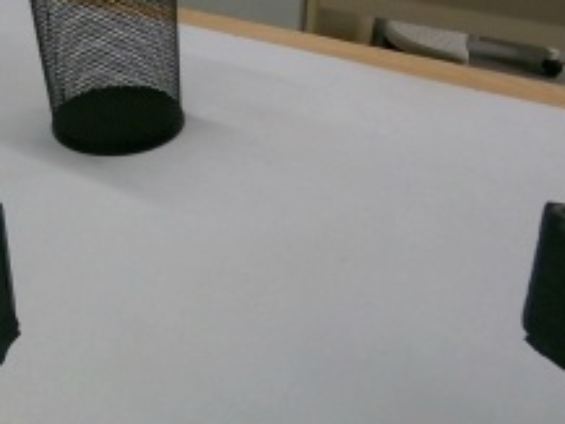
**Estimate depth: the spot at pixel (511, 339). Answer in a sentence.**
It's roughly 23.3 centimeters from the lens.

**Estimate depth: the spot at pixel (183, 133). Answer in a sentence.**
It's roughly 34.5 centimeters from the lens.

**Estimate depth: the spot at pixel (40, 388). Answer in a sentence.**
It's roughly 19.4 centimeters from the lens.

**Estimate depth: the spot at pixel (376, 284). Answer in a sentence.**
It's roughly 25.1 centimeters from the lens.

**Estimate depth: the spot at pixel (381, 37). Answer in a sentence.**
It's roughly 212.6 centimeters from the lens.

